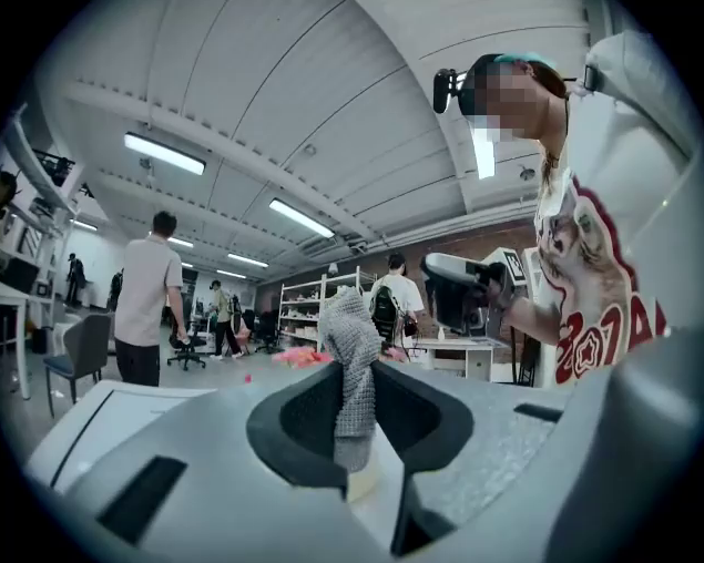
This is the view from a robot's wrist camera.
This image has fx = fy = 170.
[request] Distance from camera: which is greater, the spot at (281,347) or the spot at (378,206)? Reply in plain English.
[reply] Comparing the spot at (378,206) and the spot at (281,347), the more distant object is the spot at (281,347).
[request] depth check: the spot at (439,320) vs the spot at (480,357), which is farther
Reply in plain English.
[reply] Of the spot at (439,320) and the spot at (480,357), the more remote from the camera is the spot at (480,357).
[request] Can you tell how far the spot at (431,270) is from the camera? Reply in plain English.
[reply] The depth of the spot at (431,270) is 0.23 metres.
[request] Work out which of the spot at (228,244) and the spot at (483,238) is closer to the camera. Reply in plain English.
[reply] Measured from the camera, the closer of the spot at (228,244) and the spot at (483,238) is the spot at (483,238).
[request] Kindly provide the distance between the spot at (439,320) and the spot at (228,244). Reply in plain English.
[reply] A straight line from the spot at (439,320) to the spot at (228,244) would be 5.85 metres long.
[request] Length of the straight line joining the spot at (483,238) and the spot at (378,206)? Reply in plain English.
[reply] A straight line from the spot at (483,238) to the spot at (378,206) would be 1.92 metres long.
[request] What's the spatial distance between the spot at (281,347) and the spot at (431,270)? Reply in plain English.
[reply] The distance from the spot at (281,347) to the spot at (431,270) is 5.28 metres.
